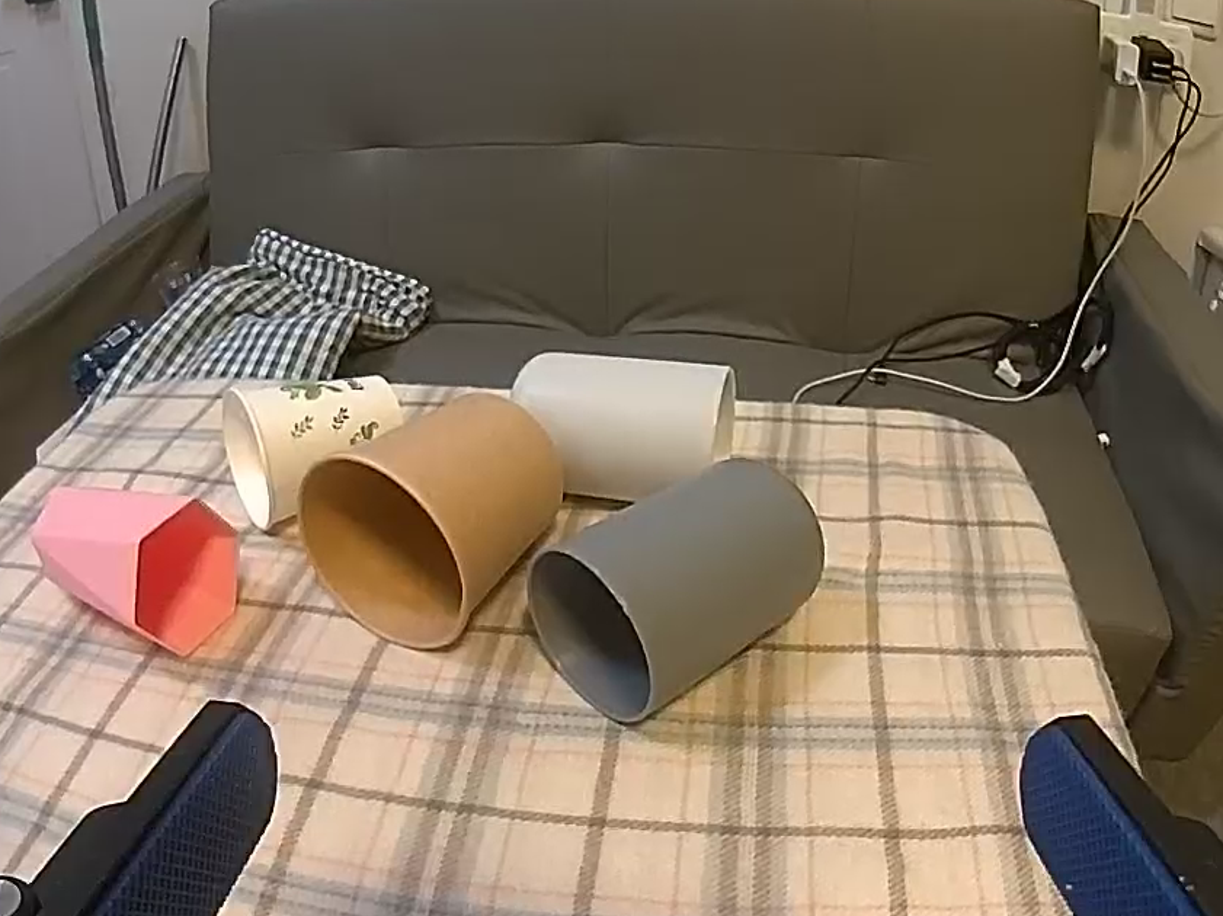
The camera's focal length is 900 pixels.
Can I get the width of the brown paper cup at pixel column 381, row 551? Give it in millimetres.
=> 76 millimetres.
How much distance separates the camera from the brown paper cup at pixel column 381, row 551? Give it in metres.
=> 0.390 metres.
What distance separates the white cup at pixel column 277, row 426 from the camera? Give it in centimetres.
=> 39.4 centimetres.
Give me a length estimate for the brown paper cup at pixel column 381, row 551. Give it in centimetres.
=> 11.5 centimetres.
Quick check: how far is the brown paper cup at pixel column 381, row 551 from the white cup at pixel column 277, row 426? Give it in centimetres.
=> 7.8 centimetres.
